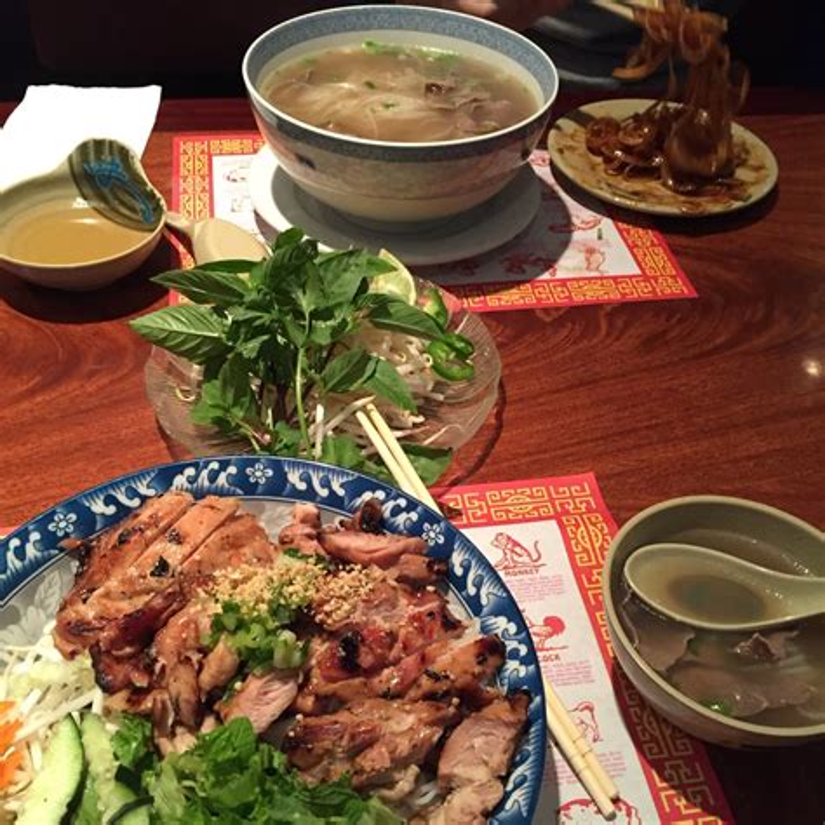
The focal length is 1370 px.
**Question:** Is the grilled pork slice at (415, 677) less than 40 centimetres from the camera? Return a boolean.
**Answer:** false

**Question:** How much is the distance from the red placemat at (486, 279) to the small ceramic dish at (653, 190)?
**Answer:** 14.5 centimetres

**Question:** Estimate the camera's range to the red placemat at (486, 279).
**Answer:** 81.2 centimetres

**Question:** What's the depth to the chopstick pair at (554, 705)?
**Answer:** 58.4 centimetres

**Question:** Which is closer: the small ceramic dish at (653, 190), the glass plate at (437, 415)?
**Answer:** the glass plate

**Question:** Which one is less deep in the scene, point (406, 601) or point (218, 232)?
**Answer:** point (406, 601)

